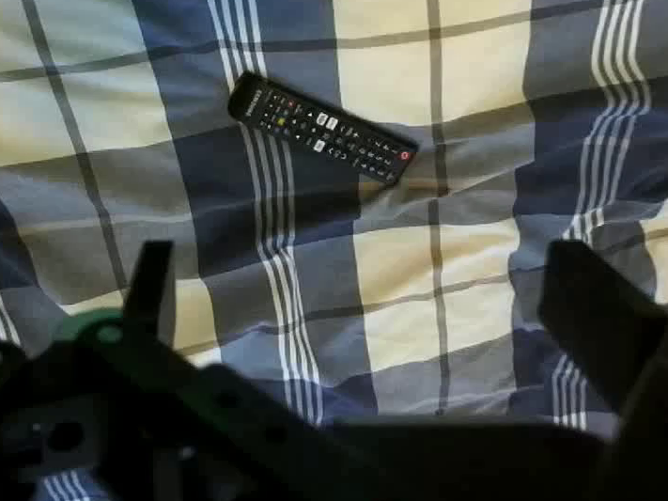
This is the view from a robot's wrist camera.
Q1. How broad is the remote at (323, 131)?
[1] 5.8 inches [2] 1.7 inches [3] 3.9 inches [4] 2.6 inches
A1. 2

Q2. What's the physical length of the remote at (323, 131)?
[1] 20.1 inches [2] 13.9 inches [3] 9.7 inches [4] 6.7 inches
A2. 4

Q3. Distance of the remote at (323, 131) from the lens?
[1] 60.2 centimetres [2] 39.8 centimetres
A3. 1

